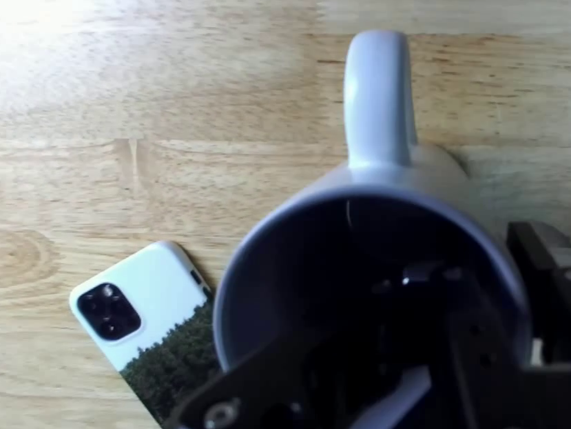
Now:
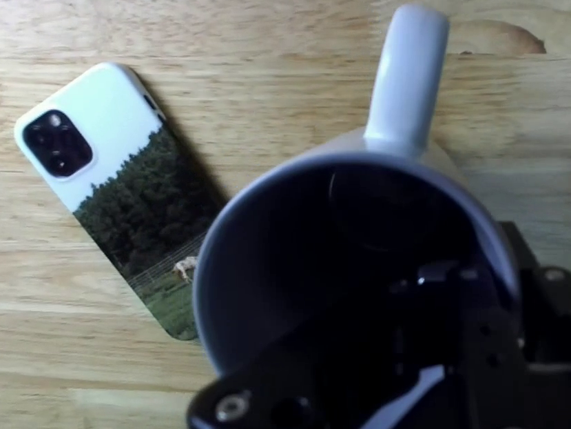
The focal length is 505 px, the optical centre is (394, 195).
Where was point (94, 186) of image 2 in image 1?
[141, 350]
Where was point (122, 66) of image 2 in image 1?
[172, 245]
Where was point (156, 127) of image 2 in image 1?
[202, 301]
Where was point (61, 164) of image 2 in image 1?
[111, 328]
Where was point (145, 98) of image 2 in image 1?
[192, 273]
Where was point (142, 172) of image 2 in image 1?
[186, 340]
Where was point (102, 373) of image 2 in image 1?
out of view
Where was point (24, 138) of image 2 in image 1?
[78, 305]
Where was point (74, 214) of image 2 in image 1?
[120, 372]
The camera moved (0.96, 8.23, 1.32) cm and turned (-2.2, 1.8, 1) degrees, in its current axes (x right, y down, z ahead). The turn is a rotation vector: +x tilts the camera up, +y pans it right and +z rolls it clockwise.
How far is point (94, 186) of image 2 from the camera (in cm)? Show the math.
Same point in image 1: (141, 350)
Lens distortion: small
Without the rotation = (141, 350) rotated by (2.2, -1.8, -1) degrees = (126, 336)
Shift in y = 336 - 186 = 150 px
Pixels from centre = 336 - 195 = 141 px
Depth = (focal length × move down - pixels from centre × move ahead) / shift = (505 × 8.23 - 141 × 1.32) / 150 = (4156.15 - 186.12) / 150 = 3970.03 / 150 = 26.5 cm
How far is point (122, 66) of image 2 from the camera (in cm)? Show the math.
Same point in image 1: (172, 245)
Lens distortion: small
Without the rotation = (172, 245) rotated by (2.2, -1.8, -1) degrees = (154, 230)
Shift in y = 230 - 66 = 164 px
Pixels from centre = 230 - 195 = 35 px
Depth = (focal length × move down - pixels from centre × move ahead) / shift = (505 × 8.23 - 35 × 1.32) / 164 = (4156.15 - 46.2) / 164 = 4109.95 / 164 = 25.1 cm
